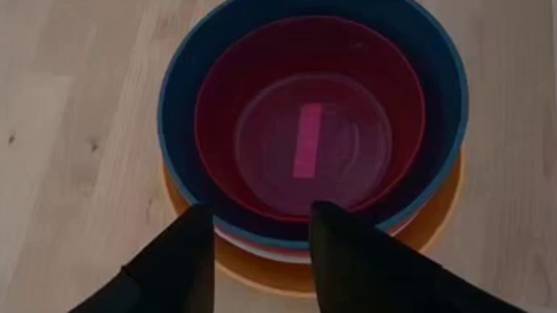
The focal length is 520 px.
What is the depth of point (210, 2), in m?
0.425
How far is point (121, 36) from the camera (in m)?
0.429
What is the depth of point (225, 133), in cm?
31.2
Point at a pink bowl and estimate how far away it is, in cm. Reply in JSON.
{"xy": [312, 120], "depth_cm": 32.0}
